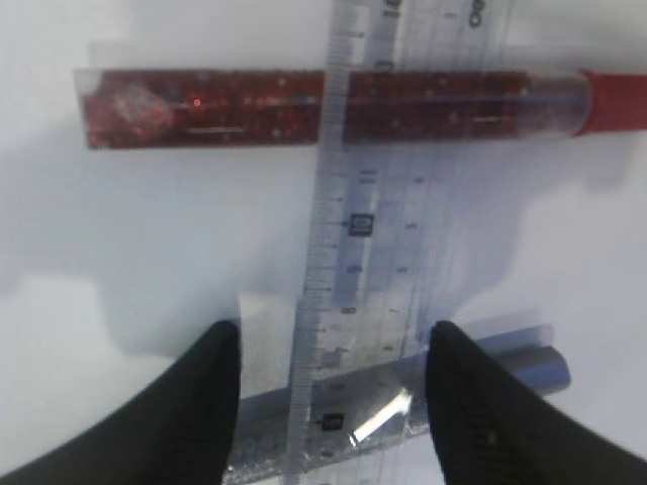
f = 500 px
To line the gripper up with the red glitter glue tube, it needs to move 3.5 cm to the left.
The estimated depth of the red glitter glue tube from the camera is 8.7 cm.
